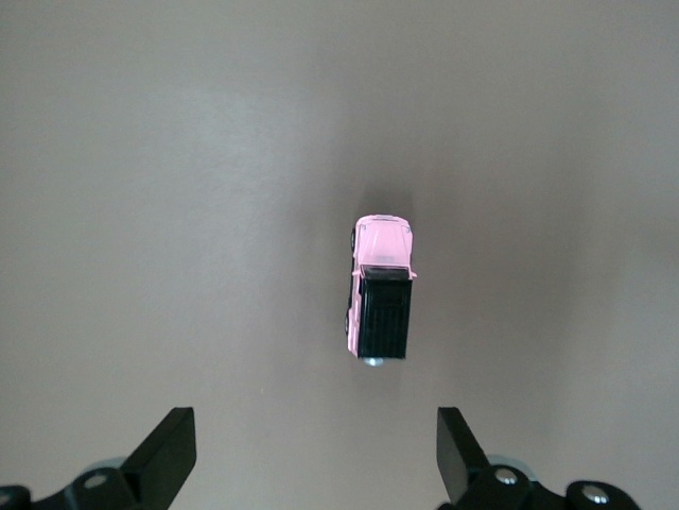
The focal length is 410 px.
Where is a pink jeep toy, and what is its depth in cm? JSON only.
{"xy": [378, 313], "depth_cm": 34.3}
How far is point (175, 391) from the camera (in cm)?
38.4
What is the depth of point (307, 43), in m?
0.350
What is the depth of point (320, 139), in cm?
36.4
